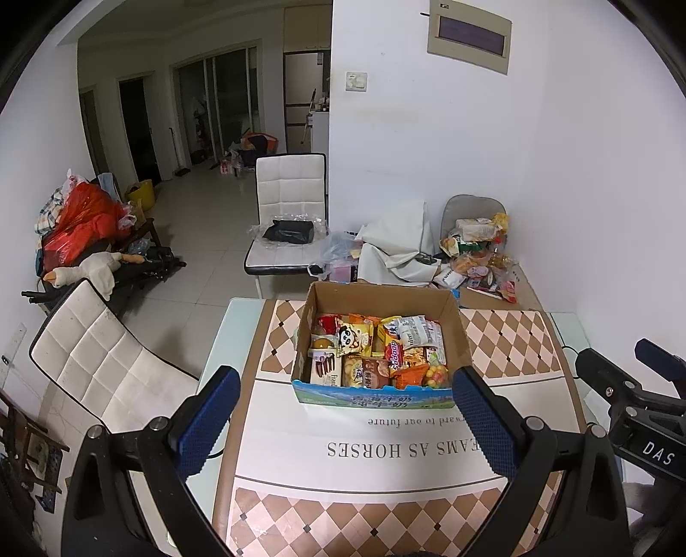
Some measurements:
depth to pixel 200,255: 75.2 inches
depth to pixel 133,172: 98.0 inches
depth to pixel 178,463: 2.0 inches
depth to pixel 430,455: 16.2 inches
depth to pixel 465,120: 34.7 inches
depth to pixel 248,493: 13.7 inches
